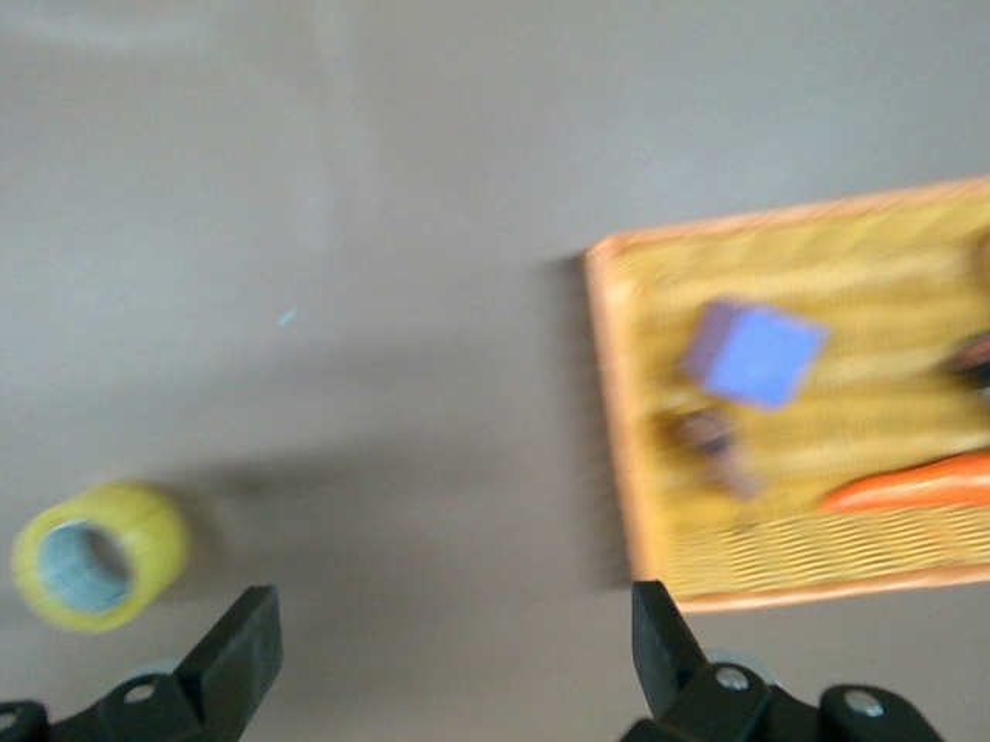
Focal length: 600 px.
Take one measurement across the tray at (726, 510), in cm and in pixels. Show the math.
Real size: about 28.1 cm
Opposite edges: (785, 210), (839, 593)
Size in pixels = sqrt((839 - 785)^2 + (593 - 210)^2) = 387 px
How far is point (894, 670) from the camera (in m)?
0.517
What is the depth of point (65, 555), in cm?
49.4
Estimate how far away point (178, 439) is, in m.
0.505
